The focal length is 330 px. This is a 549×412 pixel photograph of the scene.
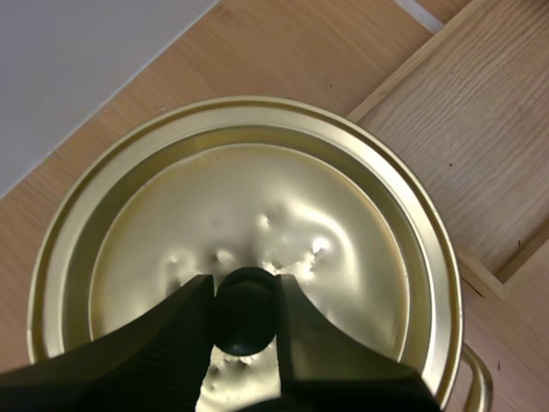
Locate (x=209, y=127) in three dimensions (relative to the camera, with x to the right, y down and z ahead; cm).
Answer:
(-2.9, -3.1, 13.6)

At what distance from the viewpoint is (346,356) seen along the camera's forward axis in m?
0.063

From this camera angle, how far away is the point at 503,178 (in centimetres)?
23.9

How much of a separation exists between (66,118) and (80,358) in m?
0.259

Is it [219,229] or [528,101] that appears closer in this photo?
[219,229]

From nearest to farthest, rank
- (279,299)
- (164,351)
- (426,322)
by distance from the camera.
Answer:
1. (164,351)
2. (279,299)
3. (426,322)

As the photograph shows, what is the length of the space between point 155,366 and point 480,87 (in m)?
0.278

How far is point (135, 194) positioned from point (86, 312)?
53 mm

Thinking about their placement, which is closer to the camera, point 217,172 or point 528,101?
point 217,172

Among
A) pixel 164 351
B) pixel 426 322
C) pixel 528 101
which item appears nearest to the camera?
pixel 164 351

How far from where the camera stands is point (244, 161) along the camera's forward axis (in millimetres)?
143

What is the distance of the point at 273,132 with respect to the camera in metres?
0.138

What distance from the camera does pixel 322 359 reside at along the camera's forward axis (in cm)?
6.2

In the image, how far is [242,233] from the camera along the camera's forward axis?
5.67 inches

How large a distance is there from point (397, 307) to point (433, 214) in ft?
0.137

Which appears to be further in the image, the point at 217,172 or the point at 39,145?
the point at 39,145

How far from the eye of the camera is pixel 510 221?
9.27 inches

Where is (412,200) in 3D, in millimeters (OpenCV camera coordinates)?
(52, -1, 131)

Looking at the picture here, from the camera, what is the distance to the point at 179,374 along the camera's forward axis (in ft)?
0.289

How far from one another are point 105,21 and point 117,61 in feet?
0.122

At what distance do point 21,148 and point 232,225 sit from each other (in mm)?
226

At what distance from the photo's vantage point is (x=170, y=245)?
14.3cm

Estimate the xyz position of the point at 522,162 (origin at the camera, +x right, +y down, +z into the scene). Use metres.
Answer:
(0.176, -0.030, 0.240)
